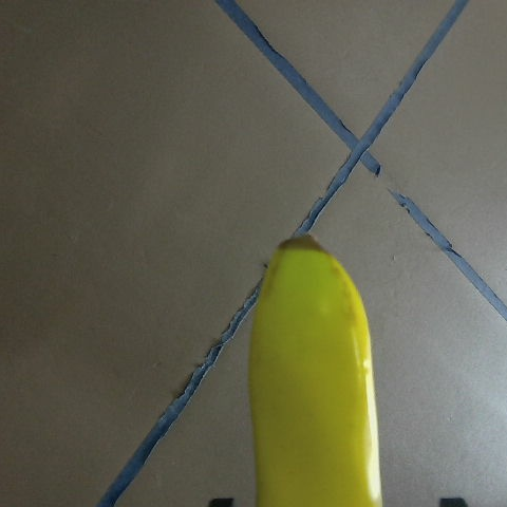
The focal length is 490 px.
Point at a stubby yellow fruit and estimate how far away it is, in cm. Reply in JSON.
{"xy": [311, 374], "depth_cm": 16.3}
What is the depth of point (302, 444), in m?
0.165
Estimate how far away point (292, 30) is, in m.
0.329
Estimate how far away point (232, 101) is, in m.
0.314
